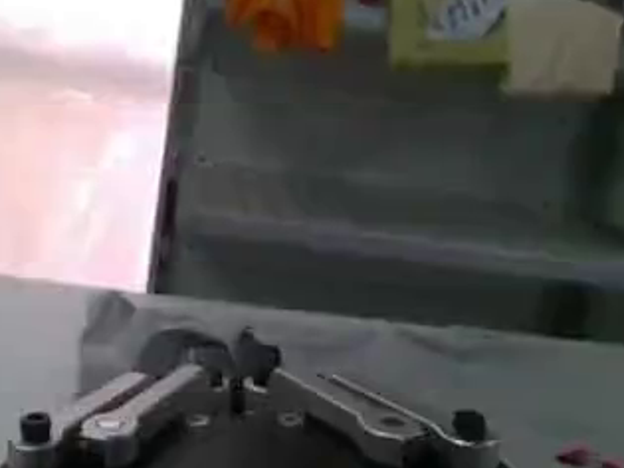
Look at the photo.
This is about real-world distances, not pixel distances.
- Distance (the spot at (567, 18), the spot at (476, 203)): 1.6 feet
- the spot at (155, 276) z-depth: 4.6 feet
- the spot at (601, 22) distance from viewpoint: 3.7 feet
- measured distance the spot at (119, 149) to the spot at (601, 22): 3.5 feet
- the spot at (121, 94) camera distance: 5.1 feet
